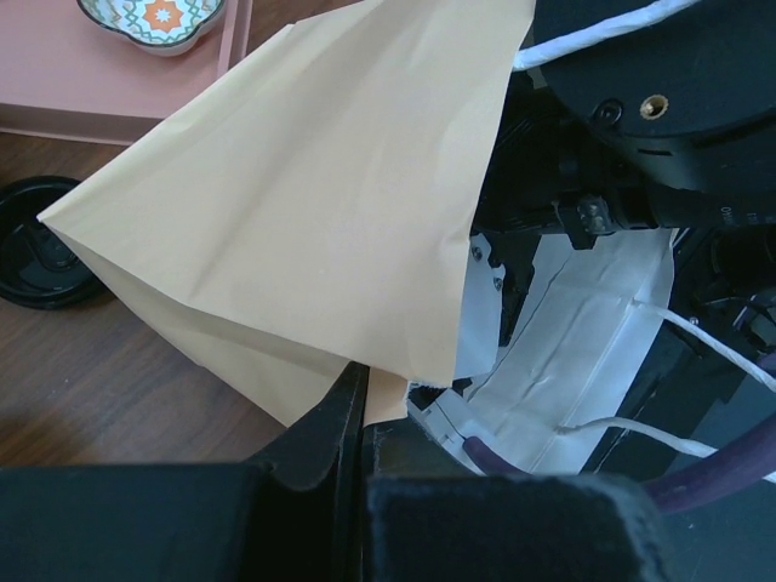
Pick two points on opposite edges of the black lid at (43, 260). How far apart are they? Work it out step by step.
Real size ≈ 8.9 cm
Opposite edges: (24, 179), (55, 306)
Size in pixels = √((55 - 24)² + (306 - 179)²) = 131 px
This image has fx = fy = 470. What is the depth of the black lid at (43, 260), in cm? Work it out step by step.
Distance from the camera = focal length × real size / size in pixels = 470 × 8.9 / 131 = 31.9 cm
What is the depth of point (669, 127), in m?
0.083
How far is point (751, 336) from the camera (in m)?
0.448
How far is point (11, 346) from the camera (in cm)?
32.2
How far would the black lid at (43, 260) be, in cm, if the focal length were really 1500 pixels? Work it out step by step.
Distance from the camera = focal length × real size / size in pixels = 1500 × 8.9 / 131 = 101.9 cm
